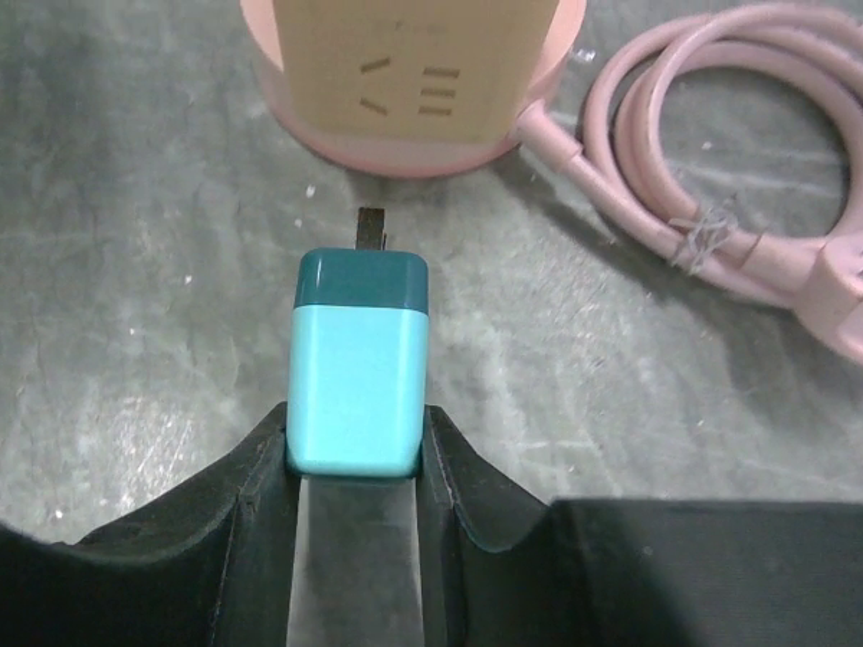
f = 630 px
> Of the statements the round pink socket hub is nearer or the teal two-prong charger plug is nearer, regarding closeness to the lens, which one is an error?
the round pink socket hub is nearer
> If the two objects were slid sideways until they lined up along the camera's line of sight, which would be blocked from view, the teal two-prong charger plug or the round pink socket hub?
the round pink socket hub
